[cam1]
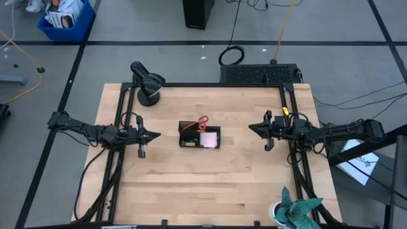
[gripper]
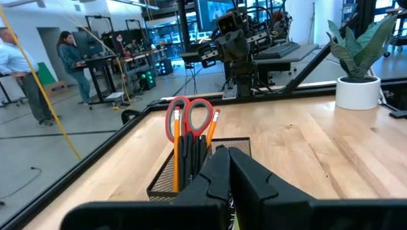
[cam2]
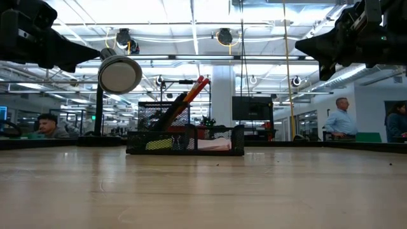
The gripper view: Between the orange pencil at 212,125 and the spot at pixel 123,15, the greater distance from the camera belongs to the spot at pixel 123,15.
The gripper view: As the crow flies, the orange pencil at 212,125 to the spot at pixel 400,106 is seventy-one centimetres.
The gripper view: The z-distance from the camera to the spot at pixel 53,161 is two hundred forty-three centimetres.
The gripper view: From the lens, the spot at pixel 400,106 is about sixty-five centimetres away.
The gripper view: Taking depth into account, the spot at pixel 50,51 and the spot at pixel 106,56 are two hundred forty-one centimetres apart.
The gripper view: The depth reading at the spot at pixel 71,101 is four hundred ninety-seven centimetres.
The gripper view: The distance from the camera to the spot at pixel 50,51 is five hundred eighteen centimetres.
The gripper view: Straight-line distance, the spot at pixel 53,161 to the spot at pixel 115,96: two hundred one centimetres.
